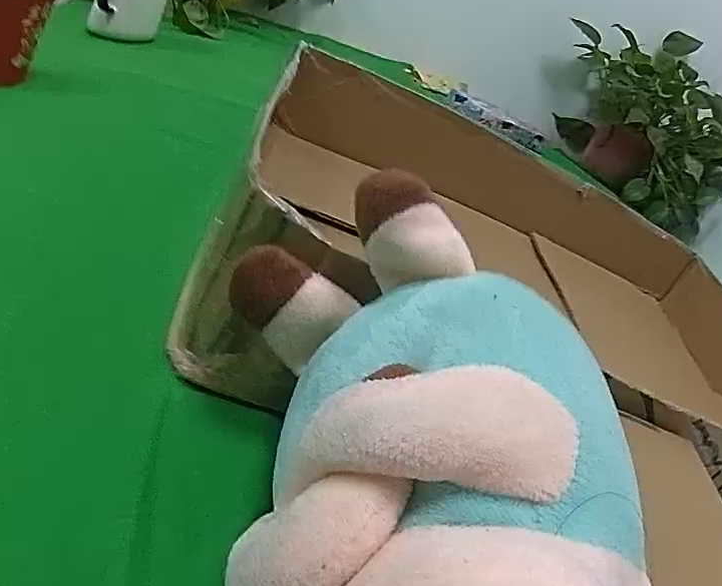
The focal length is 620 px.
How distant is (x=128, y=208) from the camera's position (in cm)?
29.1

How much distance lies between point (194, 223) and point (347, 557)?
0.234 m

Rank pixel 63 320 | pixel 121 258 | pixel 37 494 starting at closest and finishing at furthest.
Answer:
pixel 37 494 < pixel 63 320 < pixel 121 258

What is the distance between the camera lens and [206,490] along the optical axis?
0.170 m

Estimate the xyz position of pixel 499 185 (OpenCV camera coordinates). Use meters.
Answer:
(0.124, -0.103, 0.559)

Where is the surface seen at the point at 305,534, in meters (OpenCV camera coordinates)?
(-0.011, 0.042, 0.102)

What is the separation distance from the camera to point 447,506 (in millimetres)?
101

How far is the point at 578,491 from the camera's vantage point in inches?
4.05

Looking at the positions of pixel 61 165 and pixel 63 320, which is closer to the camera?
pixel 63 320

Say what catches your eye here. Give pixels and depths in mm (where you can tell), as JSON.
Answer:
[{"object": "plush pig", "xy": [468, 534], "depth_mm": 94}, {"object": "open cardboard box", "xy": [679, 294], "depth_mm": 583}, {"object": "red cup", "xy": [12, 30]}]

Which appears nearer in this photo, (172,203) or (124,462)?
(124,462)

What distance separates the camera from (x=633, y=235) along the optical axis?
0.579 meters

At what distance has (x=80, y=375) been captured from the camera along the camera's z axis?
0.617 ft

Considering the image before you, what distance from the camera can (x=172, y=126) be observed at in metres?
0.416

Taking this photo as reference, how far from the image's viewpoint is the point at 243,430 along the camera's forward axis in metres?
0.196

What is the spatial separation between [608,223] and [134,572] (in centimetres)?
54.8

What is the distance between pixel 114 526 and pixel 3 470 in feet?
0.124

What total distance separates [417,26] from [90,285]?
113.7 cm
